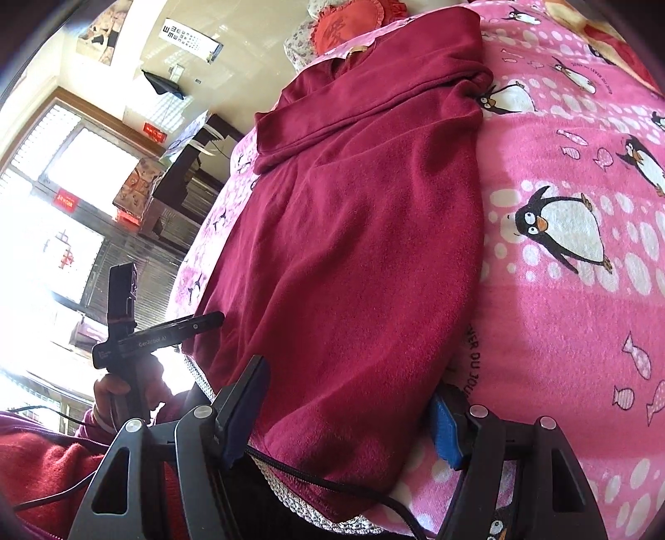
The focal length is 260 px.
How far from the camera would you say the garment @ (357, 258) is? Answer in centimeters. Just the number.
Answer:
16.1
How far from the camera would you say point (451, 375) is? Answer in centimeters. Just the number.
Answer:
10.2
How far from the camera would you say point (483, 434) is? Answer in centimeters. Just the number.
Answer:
6.1
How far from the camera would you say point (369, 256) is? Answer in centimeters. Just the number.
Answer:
15.5
